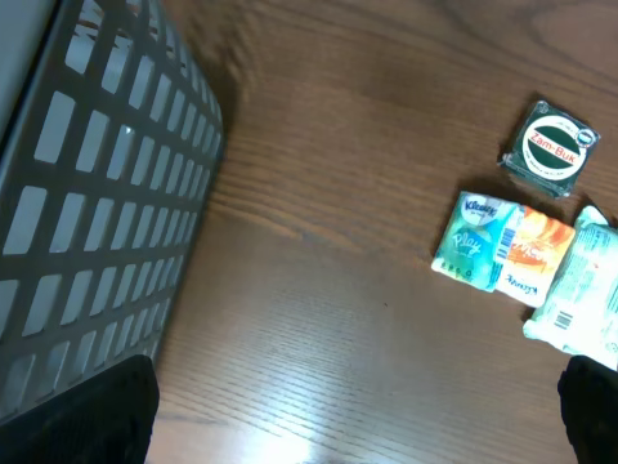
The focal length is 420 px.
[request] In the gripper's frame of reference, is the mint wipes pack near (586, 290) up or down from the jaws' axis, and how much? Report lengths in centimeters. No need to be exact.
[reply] down 13 cm
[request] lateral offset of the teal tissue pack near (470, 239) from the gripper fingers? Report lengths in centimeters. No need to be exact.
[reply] right 9 cm
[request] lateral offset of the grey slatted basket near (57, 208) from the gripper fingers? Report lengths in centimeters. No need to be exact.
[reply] left 12 cm
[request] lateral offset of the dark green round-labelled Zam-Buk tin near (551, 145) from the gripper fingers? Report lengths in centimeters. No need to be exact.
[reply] right 17 cm
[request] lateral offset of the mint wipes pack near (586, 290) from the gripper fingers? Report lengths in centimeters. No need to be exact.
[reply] right 19 cm
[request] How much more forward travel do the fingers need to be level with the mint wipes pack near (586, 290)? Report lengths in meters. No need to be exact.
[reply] approximately 0.22 m
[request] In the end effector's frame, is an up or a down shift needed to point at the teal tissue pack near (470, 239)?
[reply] down
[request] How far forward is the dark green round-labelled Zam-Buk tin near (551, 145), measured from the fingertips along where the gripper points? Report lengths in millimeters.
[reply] approximately 285 mm
